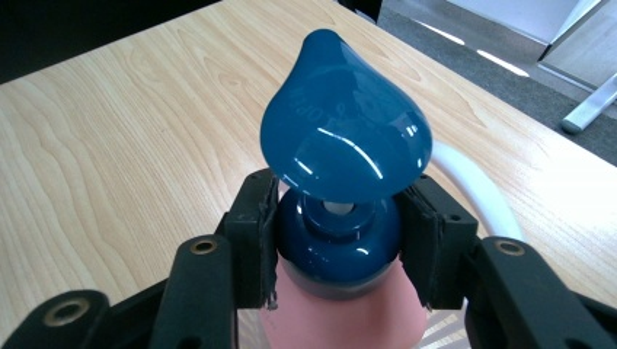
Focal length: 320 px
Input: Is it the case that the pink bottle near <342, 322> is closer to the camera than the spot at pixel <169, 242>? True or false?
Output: True.
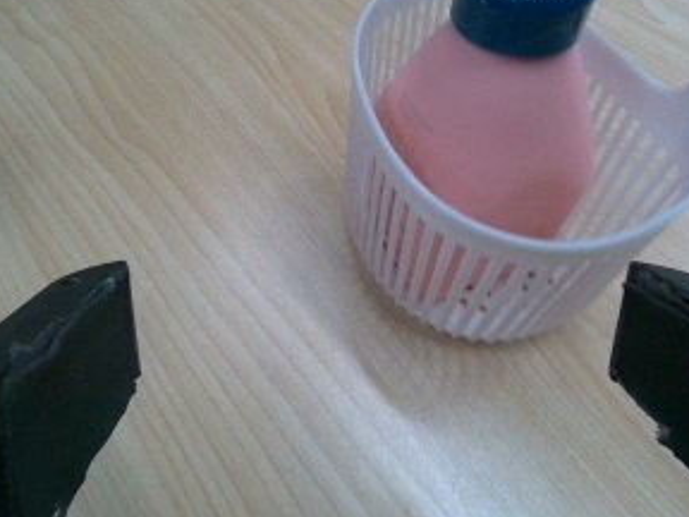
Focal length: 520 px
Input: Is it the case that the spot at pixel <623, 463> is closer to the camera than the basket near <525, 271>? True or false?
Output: False.
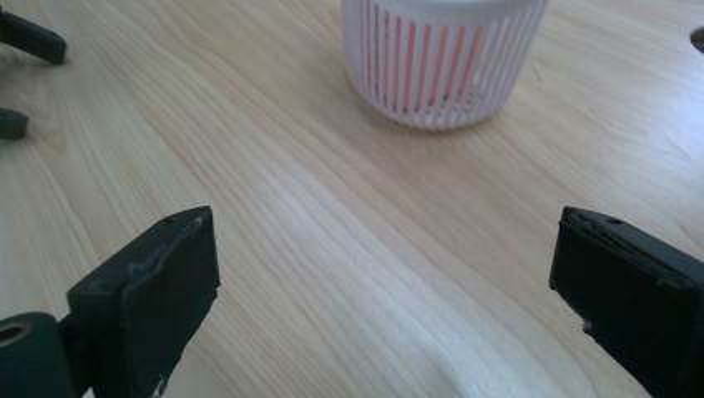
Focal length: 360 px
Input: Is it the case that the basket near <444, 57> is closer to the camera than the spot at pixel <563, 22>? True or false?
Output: True.
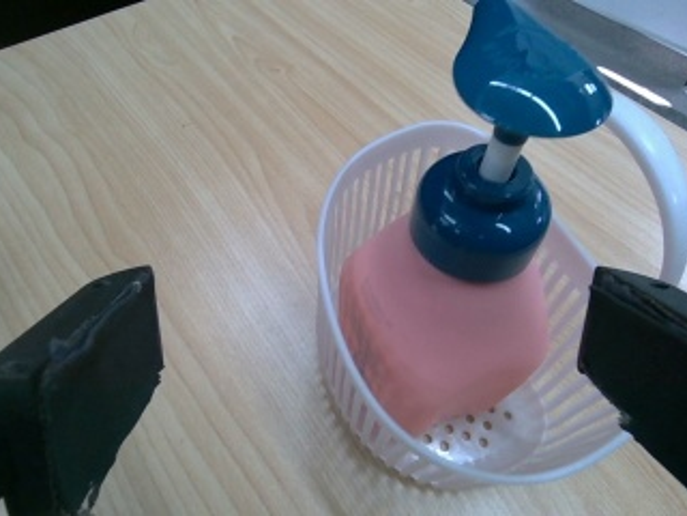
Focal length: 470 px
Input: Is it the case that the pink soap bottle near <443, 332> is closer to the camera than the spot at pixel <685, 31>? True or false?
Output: True.
